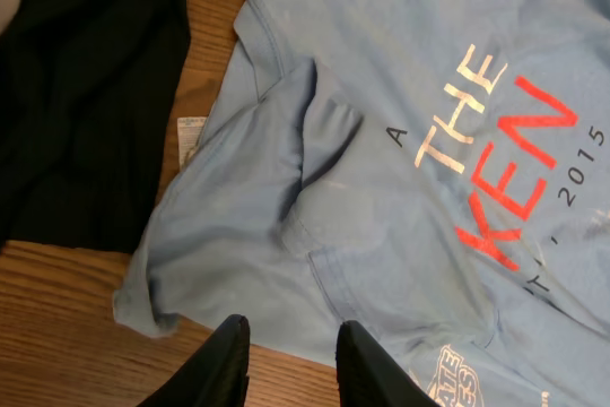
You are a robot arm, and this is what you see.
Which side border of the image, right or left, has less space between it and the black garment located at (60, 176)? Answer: left
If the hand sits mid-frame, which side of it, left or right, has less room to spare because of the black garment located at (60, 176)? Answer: left
